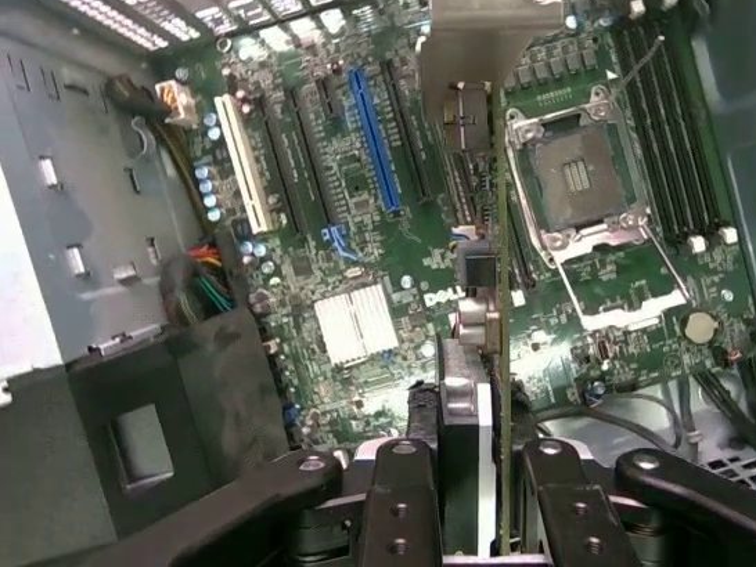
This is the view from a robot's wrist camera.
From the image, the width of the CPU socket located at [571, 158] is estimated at 77 mm.
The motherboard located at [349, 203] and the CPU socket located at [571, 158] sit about 142 mm from each other.
